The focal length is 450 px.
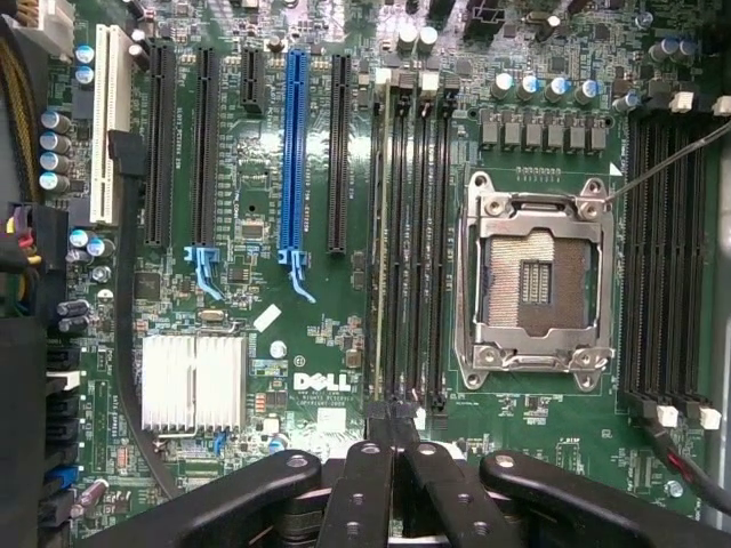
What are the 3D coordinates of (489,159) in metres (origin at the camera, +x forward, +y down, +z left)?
(0.214, -0.057, -0.060)

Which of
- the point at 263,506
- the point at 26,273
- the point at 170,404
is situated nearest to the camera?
the point at 263,506

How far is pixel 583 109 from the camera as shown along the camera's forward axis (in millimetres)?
216

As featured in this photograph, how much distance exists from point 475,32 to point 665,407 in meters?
0.194

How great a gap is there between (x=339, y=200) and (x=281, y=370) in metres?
0.084

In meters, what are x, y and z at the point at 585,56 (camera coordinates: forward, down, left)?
(0.216, -0.108, -0.107)

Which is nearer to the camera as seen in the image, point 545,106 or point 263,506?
point 263,506

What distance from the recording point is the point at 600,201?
0.212 meters

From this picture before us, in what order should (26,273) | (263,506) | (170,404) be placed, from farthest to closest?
1. (170,404)
2. (26,273)
3. (263,506)

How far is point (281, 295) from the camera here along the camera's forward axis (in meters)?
0.211

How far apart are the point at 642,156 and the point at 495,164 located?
0.235 ft

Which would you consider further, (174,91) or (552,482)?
(174,91)

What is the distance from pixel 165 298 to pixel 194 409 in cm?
5.3

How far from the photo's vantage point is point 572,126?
21.5 cm

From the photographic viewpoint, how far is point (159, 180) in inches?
7.91

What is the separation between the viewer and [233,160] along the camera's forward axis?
0.209 m

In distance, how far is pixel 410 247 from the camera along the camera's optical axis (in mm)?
211

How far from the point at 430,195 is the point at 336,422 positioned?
116mm

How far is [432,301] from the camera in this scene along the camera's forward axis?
0.211m

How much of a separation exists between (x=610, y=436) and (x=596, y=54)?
18.7 centimetres

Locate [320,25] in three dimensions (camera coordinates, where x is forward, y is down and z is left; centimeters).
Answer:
(21.0, -12.0, 2.1)

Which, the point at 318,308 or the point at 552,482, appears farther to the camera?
the point at 318,308

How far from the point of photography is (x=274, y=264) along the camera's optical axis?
21.0 cm
